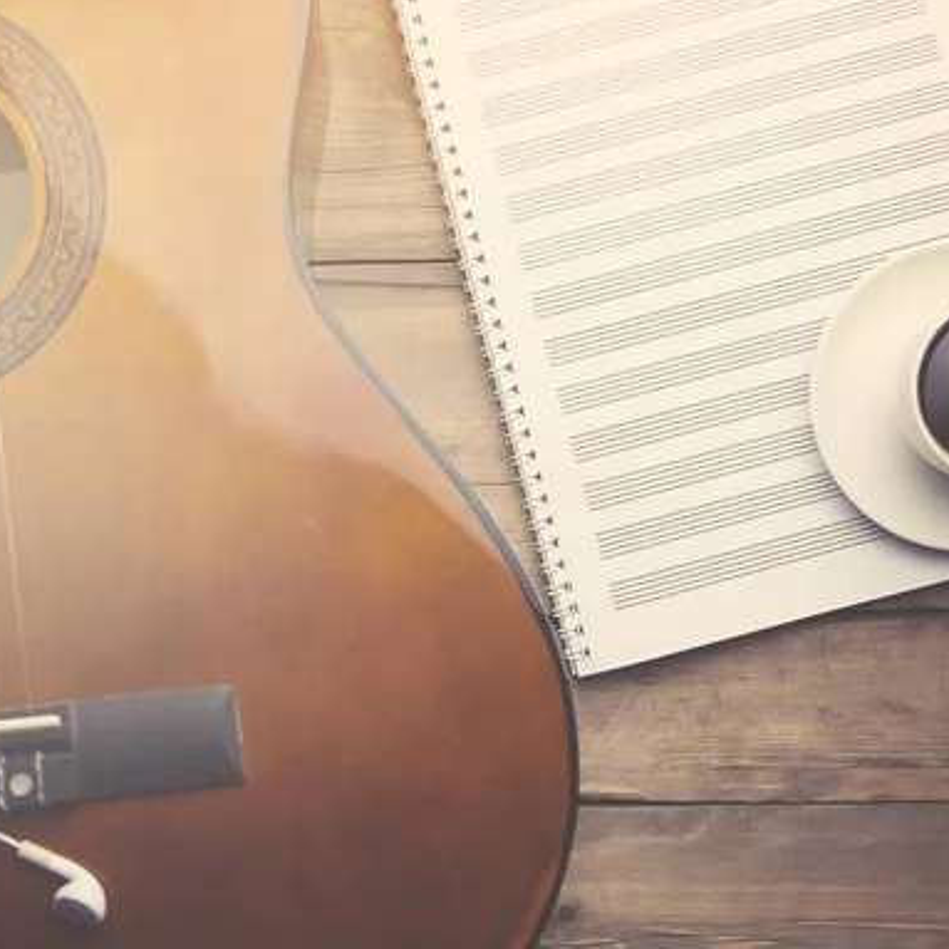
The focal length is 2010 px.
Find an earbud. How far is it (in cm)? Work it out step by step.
Location: (73, 890)
Edge pixels: (28, 843), (100, 922)
Size in the image = √((100 − 28)² + (922 − 843)²) = 107 px
True size ≈ 3.6 cm
Distance from the camera = focal length × true size ÷ size in the image = 2010 × 3.6 ÷ 107 = 67.6 cm
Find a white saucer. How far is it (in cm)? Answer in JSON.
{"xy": [878, 380], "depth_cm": 80.2}
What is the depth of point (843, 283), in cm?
81.5
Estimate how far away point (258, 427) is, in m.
0.705
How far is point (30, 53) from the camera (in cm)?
70.7
